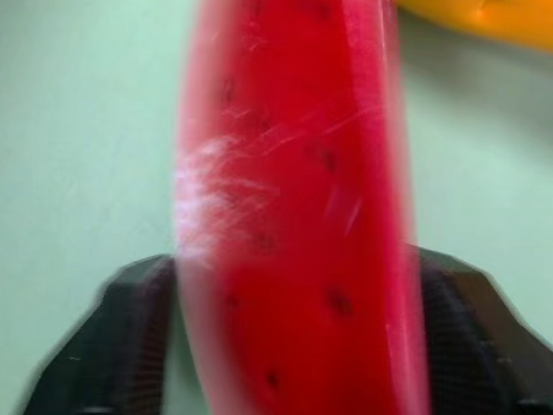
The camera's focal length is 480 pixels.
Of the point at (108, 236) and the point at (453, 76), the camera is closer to the point at (108, 236).
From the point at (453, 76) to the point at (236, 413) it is 111 mm.
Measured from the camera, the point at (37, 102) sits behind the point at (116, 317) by 44 mm.
